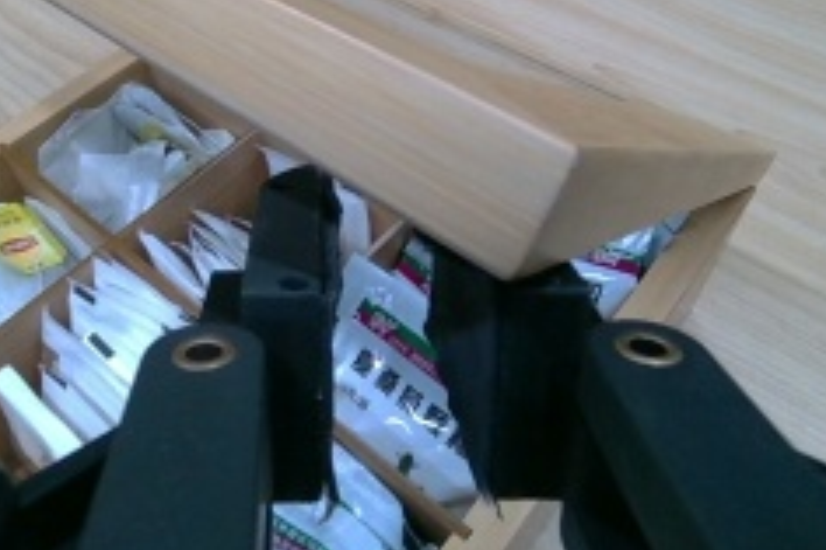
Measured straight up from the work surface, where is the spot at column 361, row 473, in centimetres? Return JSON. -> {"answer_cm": 7.0}
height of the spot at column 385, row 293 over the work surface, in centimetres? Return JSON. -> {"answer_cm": 7.9}
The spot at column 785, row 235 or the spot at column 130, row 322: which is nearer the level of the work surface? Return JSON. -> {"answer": "spot at column 785, row 235"}
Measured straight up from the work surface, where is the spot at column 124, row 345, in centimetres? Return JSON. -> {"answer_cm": 7.1}
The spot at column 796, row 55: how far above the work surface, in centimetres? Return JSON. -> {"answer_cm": 0.0}
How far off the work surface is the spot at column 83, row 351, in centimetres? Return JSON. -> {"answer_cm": 6.9}
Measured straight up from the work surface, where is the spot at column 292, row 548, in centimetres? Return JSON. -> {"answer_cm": 6.7}
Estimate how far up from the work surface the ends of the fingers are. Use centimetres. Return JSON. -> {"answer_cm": 17.9}
